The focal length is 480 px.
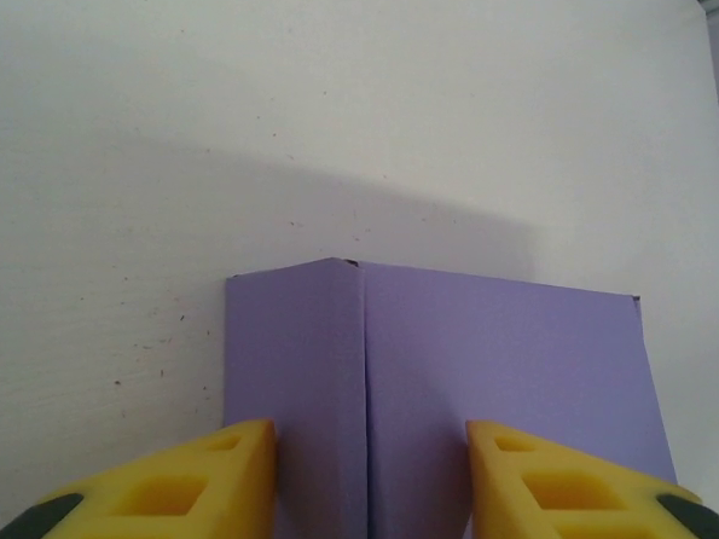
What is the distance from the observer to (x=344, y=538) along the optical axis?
0.242ft

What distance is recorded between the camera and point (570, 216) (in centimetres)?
25.8

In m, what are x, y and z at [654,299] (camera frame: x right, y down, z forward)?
(0.209, 0.021, 0.338)

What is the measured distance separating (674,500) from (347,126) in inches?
4.87

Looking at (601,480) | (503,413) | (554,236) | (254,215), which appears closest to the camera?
(601,480)

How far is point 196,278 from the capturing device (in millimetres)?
110

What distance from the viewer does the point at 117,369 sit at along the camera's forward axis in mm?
96

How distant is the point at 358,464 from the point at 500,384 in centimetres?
4.2

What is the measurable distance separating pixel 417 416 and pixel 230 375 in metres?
0.046

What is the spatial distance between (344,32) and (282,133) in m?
0.047

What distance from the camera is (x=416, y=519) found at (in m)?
0.080

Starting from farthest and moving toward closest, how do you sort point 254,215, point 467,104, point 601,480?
1. point 467,104
2. point 254,215
3. point 601,480

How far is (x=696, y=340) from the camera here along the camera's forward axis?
404 millimetres

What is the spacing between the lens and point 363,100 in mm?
155

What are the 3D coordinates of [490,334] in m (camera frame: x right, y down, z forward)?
(0.029, 0.014, 0.107)

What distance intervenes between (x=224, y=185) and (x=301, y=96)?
0.039m

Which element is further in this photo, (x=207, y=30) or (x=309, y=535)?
(x=207, y=30)

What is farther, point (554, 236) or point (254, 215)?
point (554, 236)

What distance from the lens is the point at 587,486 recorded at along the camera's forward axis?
6.9cm

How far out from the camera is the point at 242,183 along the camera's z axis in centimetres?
12.1

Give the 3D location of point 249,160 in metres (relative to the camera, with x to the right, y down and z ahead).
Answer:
(-0.029, -0.029, 0.124)

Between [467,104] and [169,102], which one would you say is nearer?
[169,102]

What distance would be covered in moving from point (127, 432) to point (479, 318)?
0.079 m
